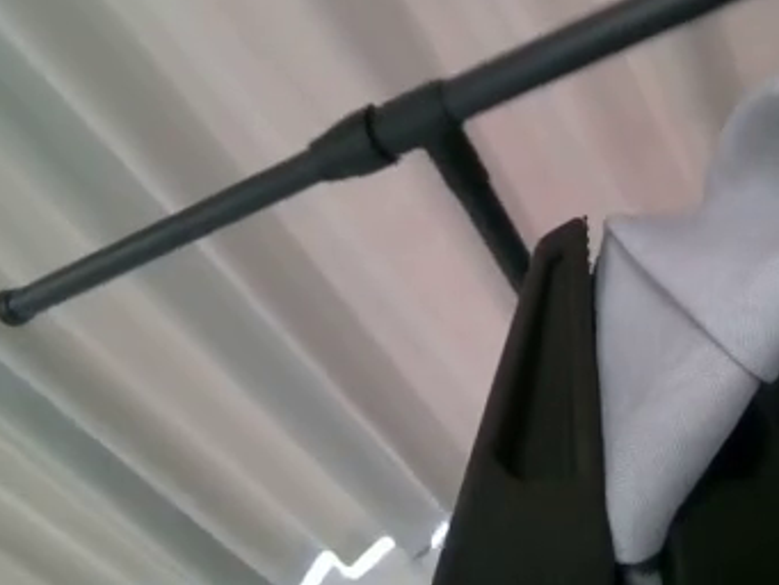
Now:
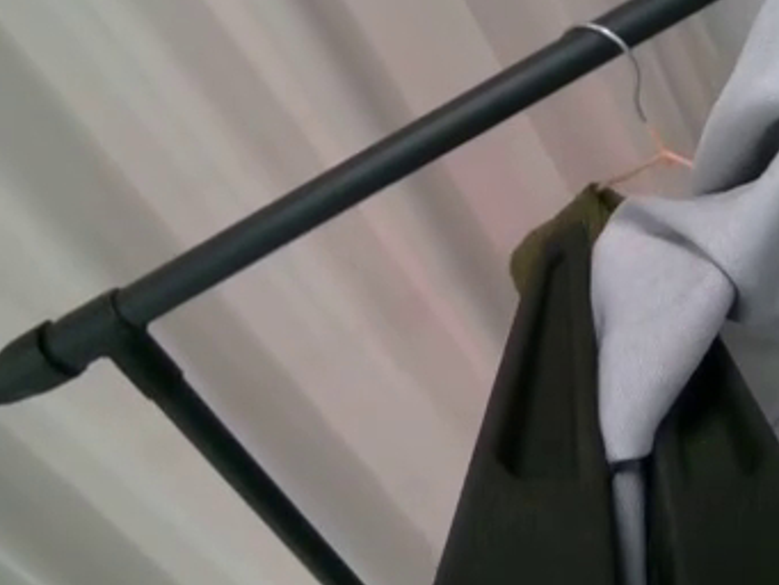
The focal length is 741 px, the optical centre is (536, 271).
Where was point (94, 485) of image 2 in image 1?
[330, 260]
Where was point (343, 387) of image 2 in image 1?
[563, 206]
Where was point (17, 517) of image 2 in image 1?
[267, 277]
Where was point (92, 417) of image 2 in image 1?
[334, 198]
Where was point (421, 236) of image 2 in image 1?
[669, 61]
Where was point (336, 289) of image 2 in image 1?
[573, 106]
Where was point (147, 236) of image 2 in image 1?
[400, 29]
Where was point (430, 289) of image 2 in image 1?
[668, 118]
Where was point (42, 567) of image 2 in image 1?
[284, 323]
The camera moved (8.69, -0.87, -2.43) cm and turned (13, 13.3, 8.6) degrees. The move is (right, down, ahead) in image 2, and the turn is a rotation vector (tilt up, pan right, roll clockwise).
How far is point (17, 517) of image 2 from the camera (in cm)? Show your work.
Match in image 1: (267, 277)
Lens distortion: too large to triangulate
Estimated depth ≈ 115.2 cm
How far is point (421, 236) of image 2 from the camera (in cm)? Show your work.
Match in image 1: (669, 61)
Lens distortion: small
With the camera's turn undone = (669, 61) rotated by (-13, -13.3, -8.6) degrees = (475, 232)
Disparity in x = 475 - 421 = 54 px
Pixels from centre = 475 - 536 = -61 px
Depth = (focal length × move right - pixels from centre × move ahead) / disparity = (741 × 8.69 - (-61) × (-2.43)) / 54 = (6439.29 - 148.23) / 54 = 6291.06 / 54 = 116.5 cm
